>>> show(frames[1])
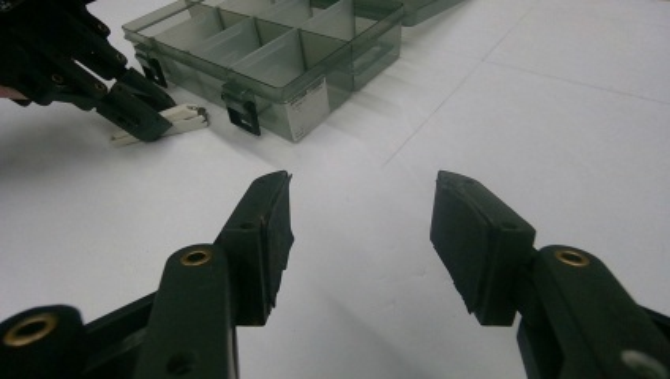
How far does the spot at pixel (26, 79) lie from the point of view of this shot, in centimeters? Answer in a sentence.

I'd say 17.7 cm.

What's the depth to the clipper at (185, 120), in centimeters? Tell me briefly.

Estimated at 24.0 cm.

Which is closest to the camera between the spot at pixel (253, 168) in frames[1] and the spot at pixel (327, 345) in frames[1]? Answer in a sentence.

The spot at pixel (327, 345) in frames[1] is closest.

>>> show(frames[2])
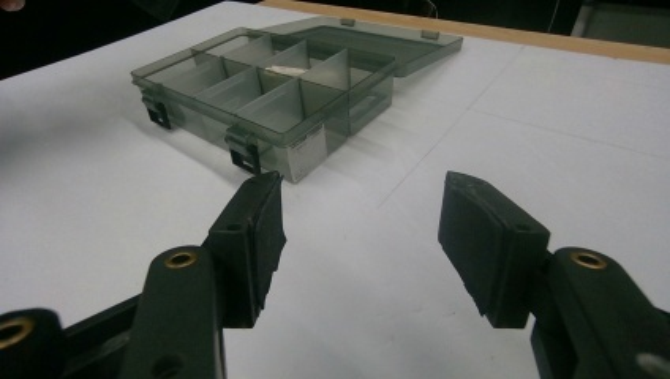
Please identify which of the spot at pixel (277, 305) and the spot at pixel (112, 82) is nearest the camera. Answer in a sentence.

It looks like the spot at pixel (277, 305) is nearer.

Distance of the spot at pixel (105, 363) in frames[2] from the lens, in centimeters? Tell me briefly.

About 6.0 cm from the camera.

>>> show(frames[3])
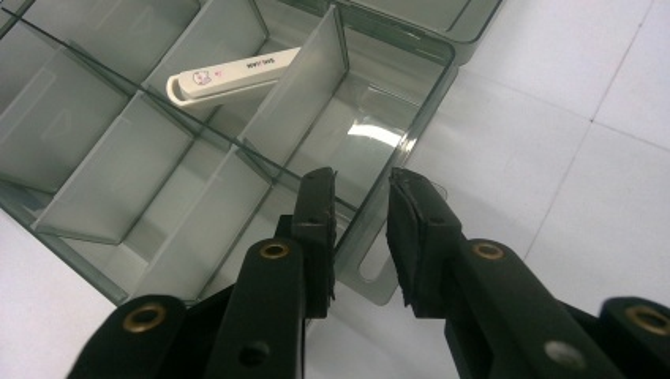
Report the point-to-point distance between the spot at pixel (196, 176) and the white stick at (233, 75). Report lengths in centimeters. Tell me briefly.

Somewhere around 5.3 cm.

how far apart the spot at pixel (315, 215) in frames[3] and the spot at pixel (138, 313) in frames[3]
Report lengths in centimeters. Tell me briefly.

Best guess: 3.7 cm.

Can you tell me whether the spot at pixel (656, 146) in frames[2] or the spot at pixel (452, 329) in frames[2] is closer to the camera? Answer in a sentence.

That would be the spot at pixel (452, 329) in frames[2].

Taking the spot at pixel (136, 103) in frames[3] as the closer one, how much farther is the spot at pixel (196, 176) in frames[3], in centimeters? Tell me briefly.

3.2 cm.

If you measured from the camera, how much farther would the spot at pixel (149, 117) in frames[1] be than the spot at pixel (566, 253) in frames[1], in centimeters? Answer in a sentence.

The spot at pixel (149, 117) in frames[1] is farther by 15.6 cm.

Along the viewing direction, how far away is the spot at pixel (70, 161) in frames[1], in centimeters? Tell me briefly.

Looks like 23.7 cm.

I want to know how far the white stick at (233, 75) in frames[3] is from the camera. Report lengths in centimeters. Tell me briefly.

Somewhere near 13.6 cm.

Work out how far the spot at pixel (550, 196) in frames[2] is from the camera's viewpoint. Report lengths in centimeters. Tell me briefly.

20.6 cm.

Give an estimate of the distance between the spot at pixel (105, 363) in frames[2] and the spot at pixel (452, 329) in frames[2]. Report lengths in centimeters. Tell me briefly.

13.5 cm

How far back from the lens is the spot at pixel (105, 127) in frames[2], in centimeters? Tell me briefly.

About 31.6 cm from the camera.

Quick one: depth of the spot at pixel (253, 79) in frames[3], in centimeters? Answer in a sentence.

The camera is 14.0 cm from the spot at pixel (253, 79) in frames[3].

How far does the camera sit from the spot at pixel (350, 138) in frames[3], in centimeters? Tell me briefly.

Maybe 15.5 cm.

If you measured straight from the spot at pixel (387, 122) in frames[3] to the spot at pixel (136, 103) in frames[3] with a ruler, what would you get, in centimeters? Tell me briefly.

Approximately 10.2 cm.

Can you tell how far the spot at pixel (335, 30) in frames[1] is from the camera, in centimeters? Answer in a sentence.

I'd estimate 27.3 cm.

